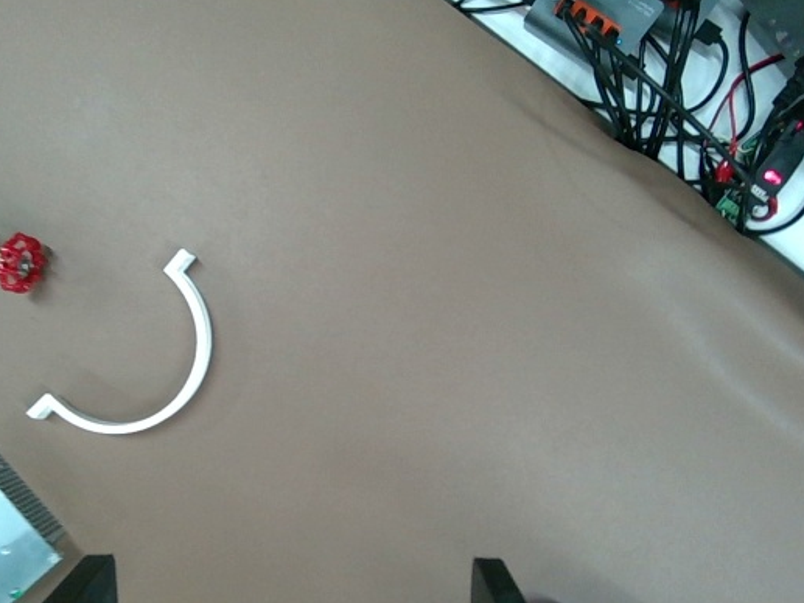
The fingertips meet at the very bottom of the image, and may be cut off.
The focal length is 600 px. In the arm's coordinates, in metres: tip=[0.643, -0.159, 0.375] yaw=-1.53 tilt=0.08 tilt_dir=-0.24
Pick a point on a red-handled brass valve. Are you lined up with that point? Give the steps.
Red-handled brass valve: pixel (17, 261)
Spot straight below the gripper: (311, 428)
Offset right in the picture ≈ -0.240 m
Offset up in the picture ≈ 0.147 m
Picture right, in the arm's axes = (cos(yaw), sin(yaw)) = (cos(-1.53), sin(-1.53)) = (0.041, -0.999)
Picture up, in the arm's axes = (-sin(yaw), cos(yaw)) = (0.999, 0.041)
Move = offset right · picture right + offset up · picture up = -0.240 · (0.041, -0.999) + 0.147 · (0.999, 0.041) = (0.137, 0.246) m
Target = tip + move = (0.643, -0.159) + (0.137, 0.246) = (0.780, 0.087) m
Length of the move = √(0.137² + 0.246²) = 0.282 m
Lined up (within 0.02 m)? 0.282 ≥ 0.02, so no
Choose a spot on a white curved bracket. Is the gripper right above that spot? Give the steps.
White curved bracket: pixel (48, 403)
Spot straight below the gripper: (311, 428)
Offset right in the picture ≈ -0.226 m
Offset up in the picture ≈ 0.028 m
Picture right, in the arm's axes = (cos(yaw), sin(yaw)) = (cos(-1.53), sin(-1.53)) = (0.041, -0.999)
Picture up, in the arm's axes = (-sin(yaw), cos(yaw)) = (0.999, 0.041)
Move = offset right · picture right + offset up · picture up = -0.226 · (0.041, -0.999) + 0.028 · (0.999, 0.041) = (0.019, 0.227) m
Target = tip + move = (0.643, -0.159) + (0.019, 0.227) = (0.662, 0.068) m
Length of the move = √(0.019² + 0.227²) = 0.228 m
Lined up (within 0.02 m)? 0.228 ≥ 0.02, so no
